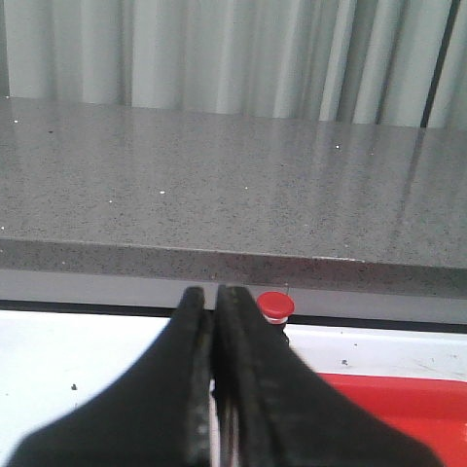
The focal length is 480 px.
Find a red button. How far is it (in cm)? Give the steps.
Pixel: (275, 305)
Opposite edges: (263, 293), (287, 317)
Span in pixels = sqrt((287 - 263)^2 + (317 - 293)^2) = 34 px
Real span ≈ 3.6 cm
Depth = focal length * real span / span in pixels = 480 * 3.6 / 34 = 50.8 cm
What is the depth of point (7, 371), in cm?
47.3
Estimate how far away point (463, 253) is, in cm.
56.2
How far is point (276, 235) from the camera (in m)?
0.573
